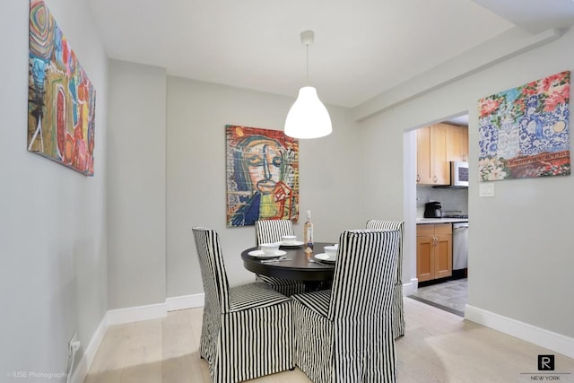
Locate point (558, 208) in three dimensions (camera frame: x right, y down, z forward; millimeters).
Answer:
(1987, 125, 2123)

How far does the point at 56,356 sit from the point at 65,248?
1.71 ft

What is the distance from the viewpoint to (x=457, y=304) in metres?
3.15

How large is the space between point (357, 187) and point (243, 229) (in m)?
1.81

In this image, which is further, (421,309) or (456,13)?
(421,309)

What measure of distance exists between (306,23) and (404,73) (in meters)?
1.40

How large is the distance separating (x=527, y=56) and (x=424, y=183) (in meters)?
2.16

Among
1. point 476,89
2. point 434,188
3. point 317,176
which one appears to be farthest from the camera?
point 434,188

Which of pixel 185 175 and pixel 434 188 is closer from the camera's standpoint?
pixel 185 175

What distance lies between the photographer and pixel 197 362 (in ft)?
6.62

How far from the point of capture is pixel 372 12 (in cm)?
212

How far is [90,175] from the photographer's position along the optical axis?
202 centimetres

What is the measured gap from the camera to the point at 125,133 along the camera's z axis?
279 centimetres

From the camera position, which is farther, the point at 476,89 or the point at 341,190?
the point at 341,190

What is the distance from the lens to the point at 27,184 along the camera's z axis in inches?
43.9

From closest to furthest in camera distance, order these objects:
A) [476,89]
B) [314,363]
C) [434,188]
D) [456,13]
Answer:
[314,363]
[456,13]
[476,89]
[434,188]

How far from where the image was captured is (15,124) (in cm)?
103

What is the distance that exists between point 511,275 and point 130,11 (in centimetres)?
361

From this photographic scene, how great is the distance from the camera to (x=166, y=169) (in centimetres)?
306

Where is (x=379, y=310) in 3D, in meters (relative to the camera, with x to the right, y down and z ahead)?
(0.53, 0.69, 1.67)

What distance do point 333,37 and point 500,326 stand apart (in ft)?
9.22

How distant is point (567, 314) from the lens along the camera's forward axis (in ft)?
6.77

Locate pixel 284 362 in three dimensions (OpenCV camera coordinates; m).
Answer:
(-0.01, 1.12, 1.90)
